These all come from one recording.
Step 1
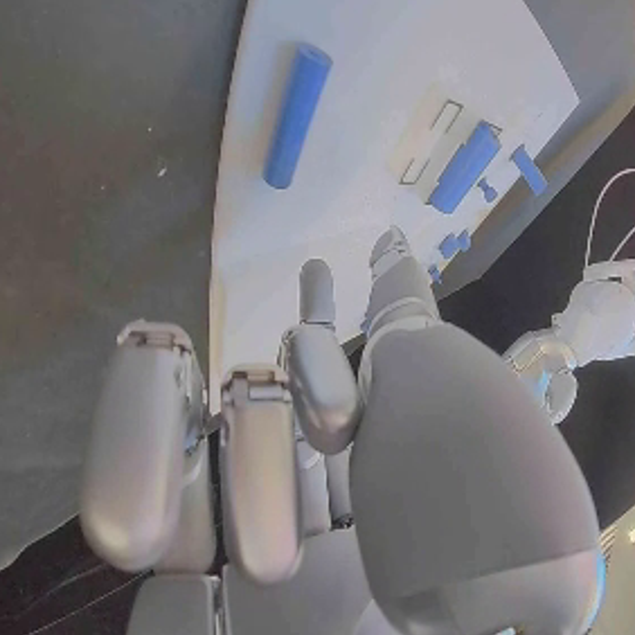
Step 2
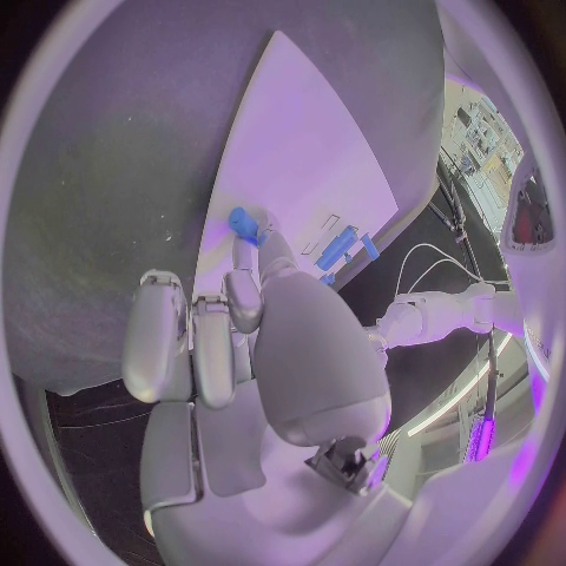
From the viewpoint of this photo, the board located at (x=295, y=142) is 9 centimeters away.
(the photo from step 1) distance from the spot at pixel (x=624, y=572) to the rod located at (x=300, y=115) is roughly 257 centimeters
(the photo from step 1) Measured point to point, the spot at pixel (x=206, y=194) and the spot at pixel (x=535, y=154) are 38 centimeters apart.
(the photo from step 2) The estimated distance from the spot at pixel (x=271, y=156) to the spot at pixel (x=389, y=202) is 26 centimeters.
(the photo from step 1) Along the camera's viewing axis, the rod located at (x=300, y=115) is 11 centimeters out.
